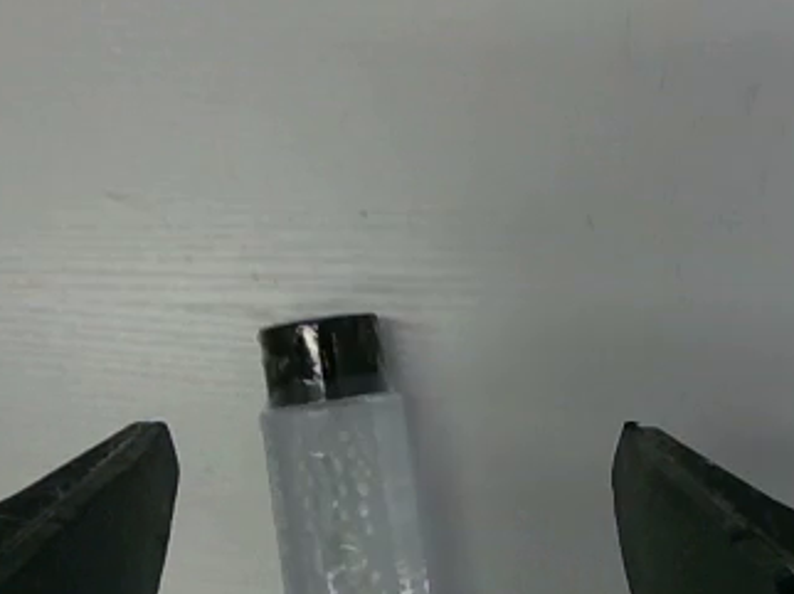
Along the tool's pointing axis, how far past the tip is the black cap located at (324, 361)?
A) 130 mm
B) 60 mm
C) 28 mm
B

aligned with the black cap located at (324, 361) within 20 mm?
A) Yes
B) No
B

